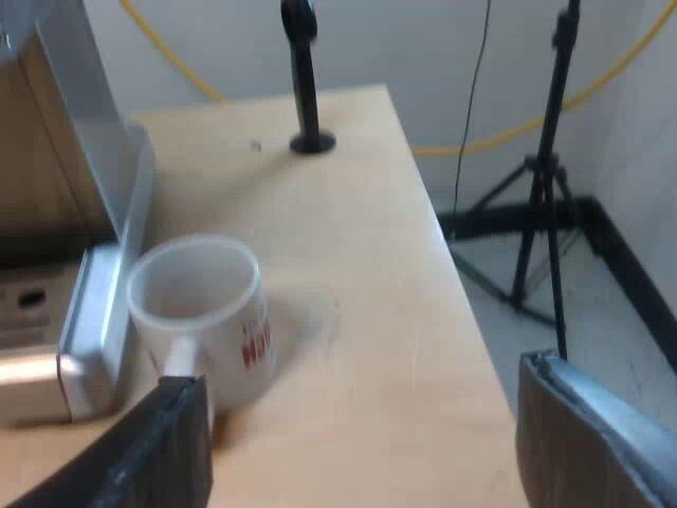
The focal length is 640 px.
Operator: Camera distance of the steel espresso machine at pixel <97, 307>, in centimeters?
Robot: About 44.5 cm.
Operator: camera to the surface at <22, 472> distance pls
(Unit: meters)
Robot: About 0.411 m.
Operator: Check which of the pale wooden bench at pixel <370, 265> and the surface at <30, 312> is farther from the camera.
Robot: The pale wooden bench at pixel <370, 265>.
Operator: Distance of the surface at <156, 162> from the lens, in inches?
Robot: About 26.7 in.
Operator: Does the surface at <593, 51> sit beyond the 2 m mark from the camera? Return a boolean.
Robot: False
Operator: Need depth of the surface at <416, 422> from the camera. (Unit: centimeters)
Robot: About 42.7 cm.
